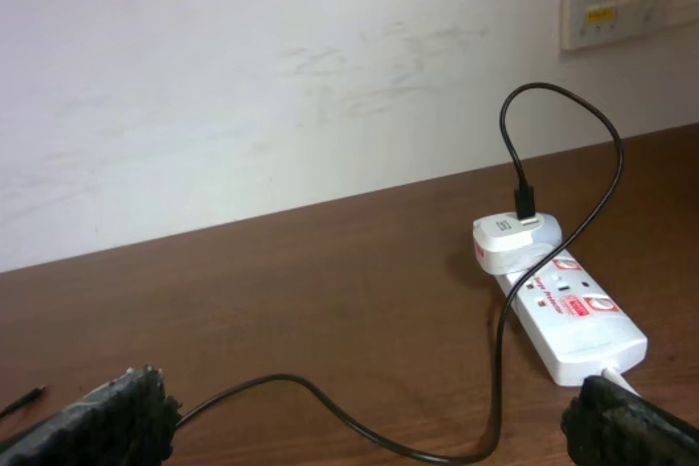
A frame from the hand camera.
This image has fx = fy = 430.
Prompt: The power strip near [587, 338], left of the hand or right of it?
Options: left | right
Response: right

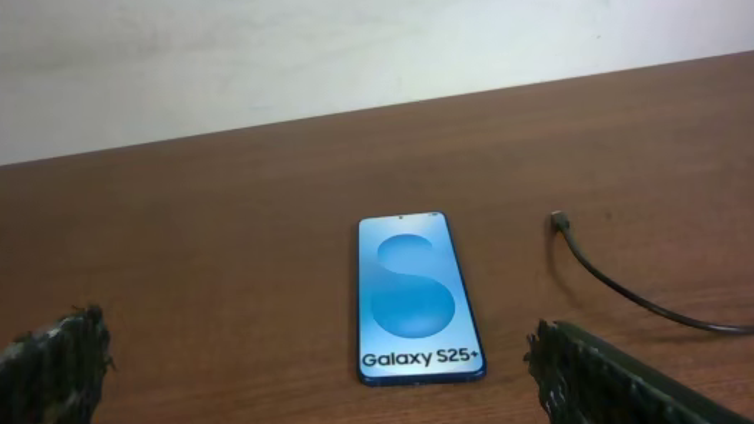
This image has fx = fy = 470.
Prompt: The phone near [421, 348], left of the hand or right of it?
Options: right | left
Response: right

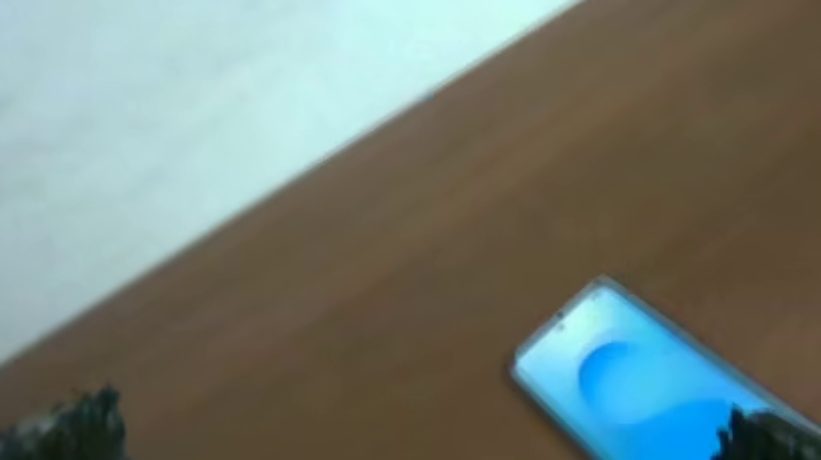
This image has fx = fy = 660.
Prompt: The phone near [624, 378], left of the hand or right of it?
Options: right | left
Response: right

